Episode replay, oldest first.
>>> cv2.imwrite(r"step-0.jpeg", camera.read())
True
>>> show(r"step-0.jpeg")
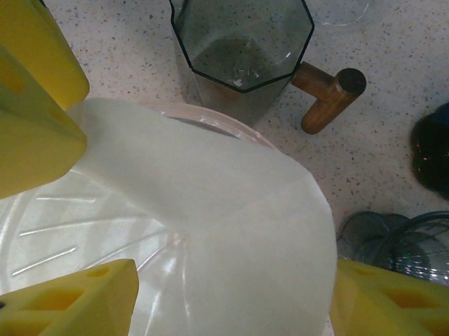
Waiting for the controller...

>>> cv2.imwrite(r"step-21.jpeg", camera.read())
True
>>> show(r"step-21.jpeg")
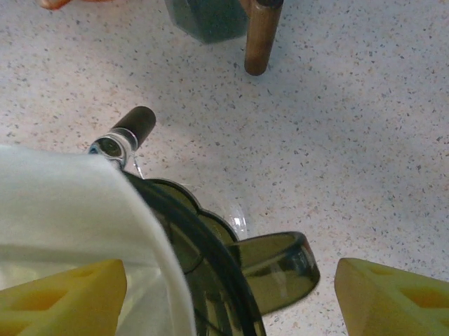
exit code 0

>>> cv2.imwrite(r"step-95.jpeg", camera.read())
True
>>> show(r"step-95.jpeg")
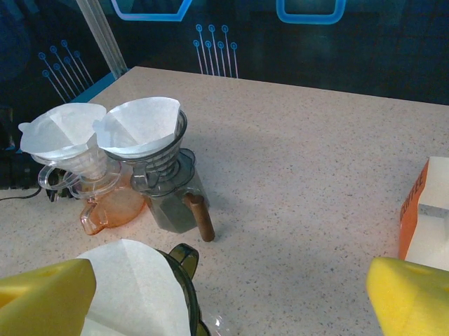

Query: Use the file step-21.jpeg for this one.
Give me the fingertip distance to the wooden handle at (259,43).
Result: about 6.2 in
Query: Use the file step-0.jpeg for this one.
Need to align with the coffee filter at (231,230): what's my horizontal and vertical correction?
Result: 0.0 in to the right; 1.0 in up
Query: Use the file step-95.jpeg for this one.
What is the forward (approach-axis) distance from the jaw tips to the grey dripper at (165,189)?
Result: about 9.2 in
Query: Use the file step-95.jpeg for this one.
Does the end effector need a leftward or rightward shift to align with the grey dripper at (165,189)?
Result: left
